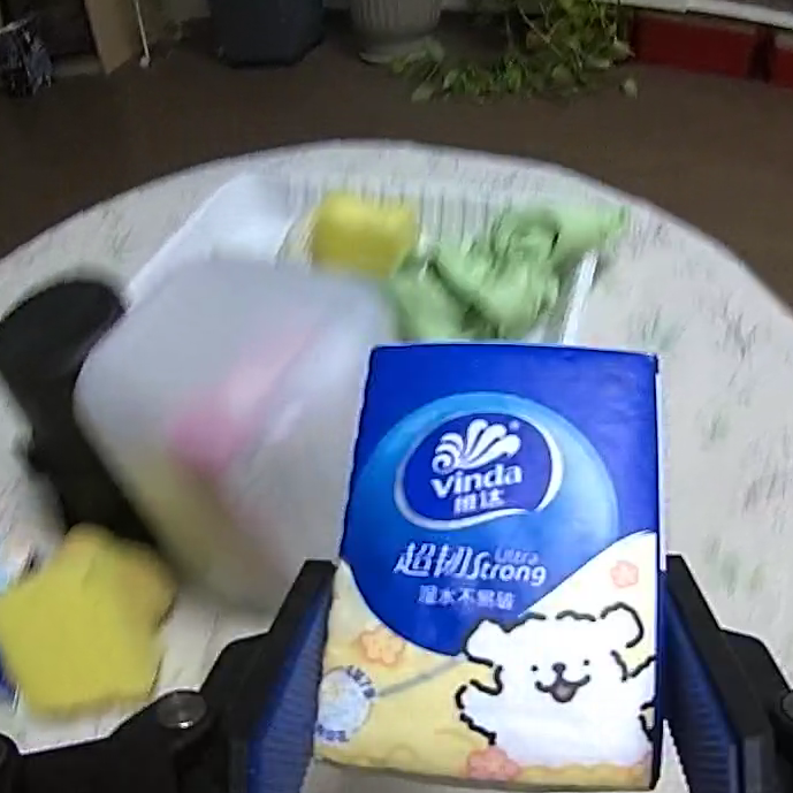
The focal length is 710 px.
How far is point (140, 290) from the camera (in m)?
0.40
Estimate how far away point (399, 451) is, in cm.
11.3
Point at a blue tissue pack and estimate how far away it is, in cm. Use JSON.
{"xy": [497, 581], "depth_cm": 10.1}
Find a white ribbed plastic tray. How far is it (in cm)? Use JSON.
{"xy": [254, 218], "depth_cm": 49.2}
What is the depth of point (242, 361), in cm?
22.3
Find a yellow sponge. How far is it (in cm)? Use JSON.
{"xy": [75, 628], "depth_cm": 23.6}
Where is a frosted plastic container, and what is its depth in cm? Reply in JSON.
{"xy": [215, 399], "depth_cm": 21.2}
